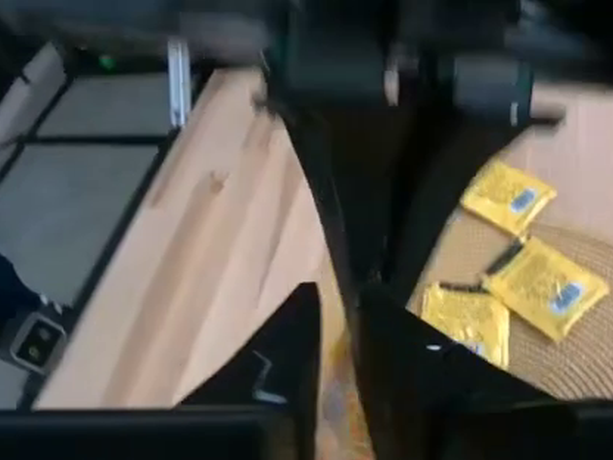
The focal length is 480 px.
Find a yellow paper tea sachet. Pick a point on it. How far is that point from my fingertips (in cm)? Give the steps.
Where the fingertips would meet: at (342, 308), depth: about 10.9 cm
Yellow paper tea sachet: at (461, 311), depth: about 37.9 cm
Ahead = object depth - fingertip depth = 37.9 - 10.9 = 27.0 cm
Right of the fingertips: about 12.0 cm
Down from the fingertips: about 4.9 cm
Total distance = sqrt(ahead^2 + right^2 + down^2) = sqrt(27.0^2 + 12.0^2 + 4.9^2) = 30.0 cm
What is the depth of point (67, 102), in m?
2.367
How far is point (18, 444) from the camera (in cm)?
3.5
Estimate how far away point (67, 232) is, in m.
1.809
